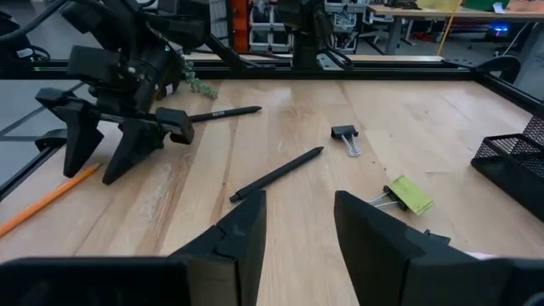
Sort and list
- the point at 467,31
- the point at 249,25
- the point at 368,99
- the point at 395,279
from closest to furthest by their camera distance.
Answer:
1. the point at 395,279
2. the point at 368,99
3. the point at 249,25
4. the point at 467,31

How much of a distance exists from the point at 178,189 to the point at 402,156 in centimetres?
27.8

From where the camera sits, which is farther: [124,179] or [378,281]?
[124,179]

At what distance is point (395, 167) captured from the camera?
1.106 feet

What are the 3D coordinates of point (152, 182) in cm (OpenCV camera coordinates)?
(-13.7, 3.1, 31.0)

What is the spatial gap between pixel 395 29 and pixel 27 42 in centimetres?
240.7

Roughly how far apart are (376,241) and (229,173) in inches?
10.44

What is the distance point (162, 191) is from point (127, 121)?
93 mm

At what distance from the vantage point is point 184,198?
290 millimetres

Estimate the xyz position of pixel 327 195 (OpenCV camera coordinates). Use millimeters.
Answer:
(58, 43, 296)

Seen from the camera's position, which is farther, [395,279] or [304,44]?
[304,44]

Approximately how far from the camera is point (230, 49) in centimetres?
55.0

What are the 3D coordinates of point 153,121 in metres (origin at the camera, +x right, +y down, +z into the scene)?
(-0.140, -0.038, 0.319)

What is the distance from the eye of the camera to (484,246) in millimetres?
244

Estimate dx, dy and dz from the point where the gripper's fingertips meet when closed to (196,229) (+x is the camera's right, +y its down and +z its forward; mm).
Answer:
(-82, 52, 147)

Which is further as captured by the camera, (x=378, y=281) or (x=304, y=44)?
(x=304, y=44)

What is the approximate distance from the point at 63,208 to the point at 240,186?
0.592ft

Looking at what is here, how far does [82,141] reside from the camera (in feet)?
1.053

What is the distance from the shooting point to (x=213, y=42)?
1.749 feet

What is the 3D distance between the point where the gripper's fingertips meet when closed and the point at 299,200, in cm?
18.3

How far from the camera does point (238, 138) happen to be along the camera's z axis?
1.270ft

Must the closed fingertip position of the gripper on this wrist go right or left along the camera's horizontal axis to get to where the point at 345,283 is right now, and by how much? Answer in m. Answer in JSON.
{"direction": "right", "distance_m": 0.046}

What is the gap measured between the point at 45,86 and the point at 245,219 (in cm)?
69.9

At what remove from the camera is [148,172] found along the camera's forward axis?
32.5cm

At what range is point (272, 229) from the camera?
10.14 inches

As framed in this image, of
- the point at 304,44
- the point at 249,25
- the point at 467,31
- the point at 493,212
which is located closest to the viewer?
the point at 493,212

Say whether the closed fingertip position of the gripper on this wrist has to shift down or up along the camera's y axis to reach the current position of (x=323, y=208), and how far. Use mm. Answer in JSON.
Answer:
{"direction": "down", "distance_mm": 36}
